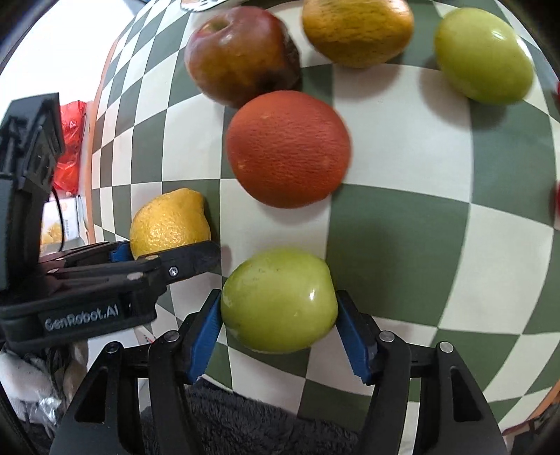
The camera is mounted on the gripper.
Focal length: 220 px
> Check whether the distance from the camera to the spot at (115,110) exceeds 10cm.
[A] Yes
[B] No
A
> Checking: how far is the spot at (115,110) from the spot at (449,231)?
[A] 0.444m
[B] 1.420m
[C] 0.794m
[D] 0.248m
A
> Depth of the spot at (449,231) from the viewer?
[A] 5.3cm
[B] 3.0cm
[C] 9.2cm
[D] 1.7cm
C
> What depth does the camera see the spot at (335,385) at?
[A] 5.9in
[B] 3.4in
A
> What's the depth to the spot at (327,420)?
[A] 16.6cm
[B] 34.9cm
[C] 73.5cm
A
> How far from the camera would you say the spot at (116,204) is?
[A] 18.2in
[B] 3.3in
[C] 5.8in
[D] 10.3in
D
